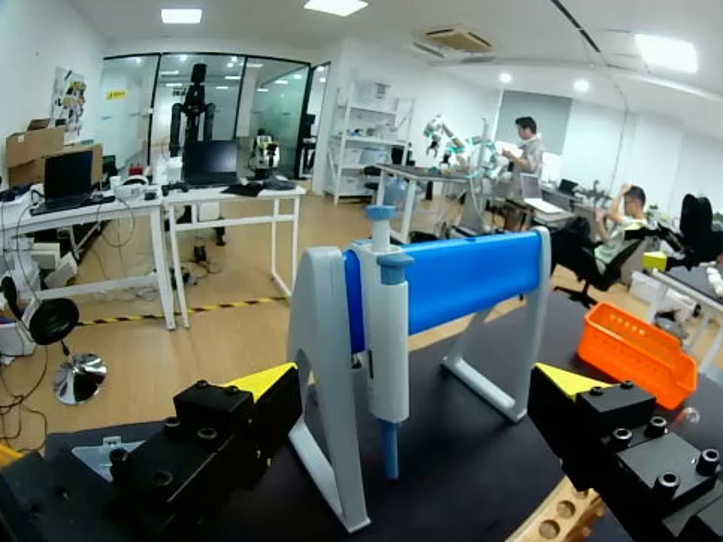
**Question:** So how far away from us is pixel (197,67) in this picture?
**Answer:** 2.18 metres

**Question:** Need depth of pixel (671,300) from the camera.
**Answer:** 1.92 metres

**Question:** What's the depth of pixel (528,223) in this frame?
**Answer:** 2.81 metres

